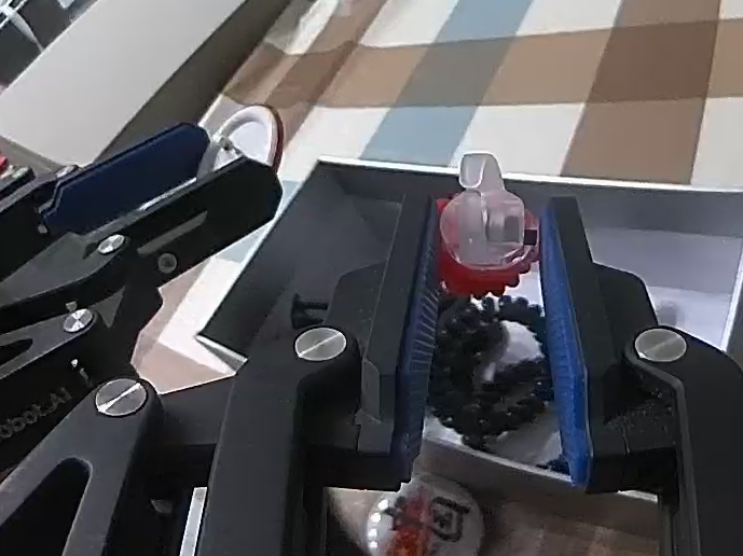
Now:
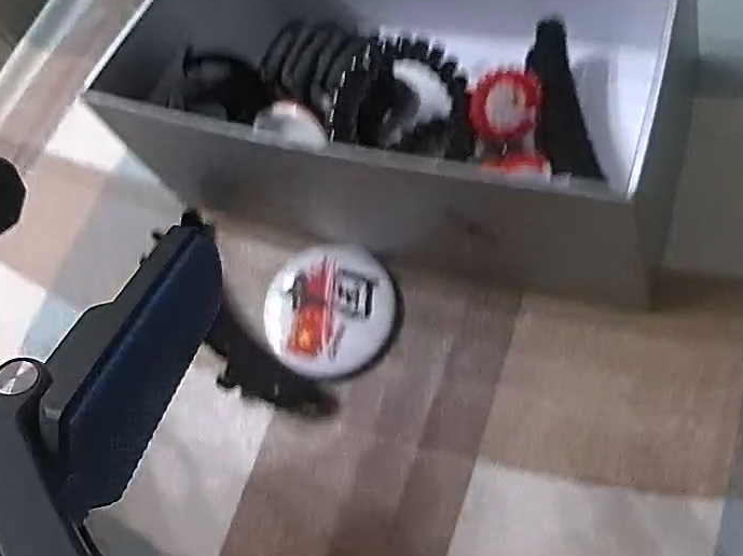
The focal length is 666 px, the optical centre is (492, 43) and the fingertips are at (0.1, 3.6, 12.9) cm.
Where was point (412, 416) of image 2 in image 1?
out of view
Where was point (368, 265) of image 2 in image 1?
[460, 496]
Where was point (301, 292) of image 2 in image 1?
[400, 514]
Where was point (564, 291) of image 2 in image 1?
[635, 529]
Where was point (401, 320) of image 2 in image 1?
[489, 541]
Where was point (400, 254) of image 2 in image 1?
[489, 492]
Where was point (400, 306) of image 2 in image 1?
[488, 530]
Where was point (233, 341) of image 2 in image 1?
[340, 548]
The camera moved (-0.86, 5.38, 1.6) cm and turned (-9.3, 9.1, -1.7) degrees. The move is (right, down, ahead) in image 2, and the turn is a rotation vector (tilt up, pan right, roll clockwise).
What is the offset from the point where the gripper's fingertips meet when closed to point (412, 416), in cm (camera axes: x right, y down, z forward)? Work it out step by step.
In image 1: out of view, so can't triangulate
Estimated depth: about 16.1 cm
Right of the camera: about -2.2 cm
Down from the camera: about 10.2 cm
Offset = (right, down, depth) - fingertips = (-2.2, 10.2, 16.1) - (0.1, 3.6, 12.9) = (-2.3, 6.6, 3.2) cm
Would closing now pinch that exact spot? no
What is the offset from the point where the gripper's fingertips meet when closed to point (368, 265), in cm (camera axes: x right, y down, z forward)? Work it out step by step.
In image 1: (460, 496)
Lens distortion: too large to triangulate
Estimated depth: about 19.2 cm
Right of the camera: about -3.8 cm
Down from the camera: about 6.7 cm
Offset = (right, down, depth) - fingertips = (-3.8, 6.7, 19.2) - (0.1, 3.6, 12.9) = (-3.9, 3.1, 6.3) cm
Would closing now pinch that exact spot? no
